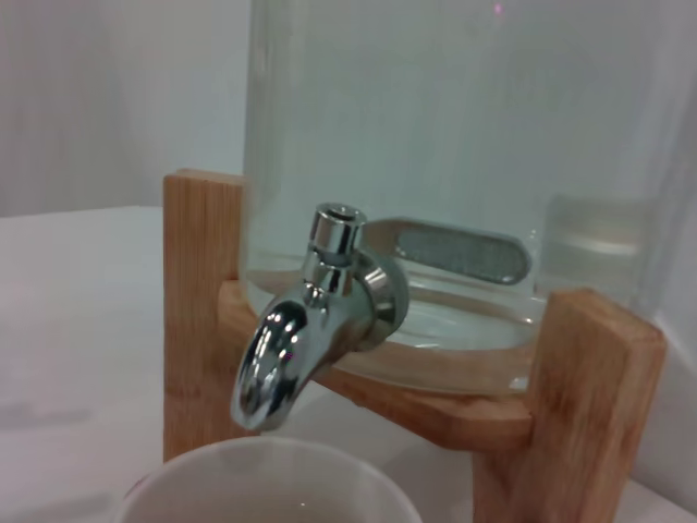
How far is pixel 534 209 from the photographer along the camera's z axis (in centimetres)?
19.6

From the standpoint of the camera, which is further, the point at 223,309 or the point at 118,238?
the point at 118,238

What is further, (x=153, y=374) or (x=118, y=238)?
(x=118, y=238)

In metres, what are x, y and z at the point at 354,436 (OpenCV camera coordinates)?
(-0.001, 0.094, 0.360)

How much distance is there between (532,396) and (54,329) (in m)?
0.336

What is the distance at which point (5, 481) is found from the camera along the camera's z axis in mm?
296

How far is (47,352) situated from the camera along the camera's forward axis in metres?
0.402

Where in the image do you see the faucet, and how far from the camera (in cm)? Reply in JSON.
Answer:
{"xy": [317, 318], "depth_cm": 17.4}

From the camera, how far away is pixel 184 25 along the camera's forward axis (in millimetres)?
595

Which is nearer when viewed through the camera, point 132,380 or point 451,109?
point 451,109

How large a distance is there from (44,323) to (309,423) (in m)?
0.198

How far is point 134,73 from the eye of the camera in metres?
0.675

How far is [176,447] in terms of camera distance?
1.010ft

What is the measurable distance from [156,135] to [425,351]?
0.537 m

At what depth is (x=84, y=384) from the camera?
376mm

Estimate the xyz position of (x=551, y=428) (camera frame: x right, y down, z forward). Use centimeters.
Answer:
(5.8, 4.9, 19.8)

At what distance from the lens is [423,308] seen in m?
0.204

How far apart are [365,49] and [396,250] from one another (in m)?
0.058
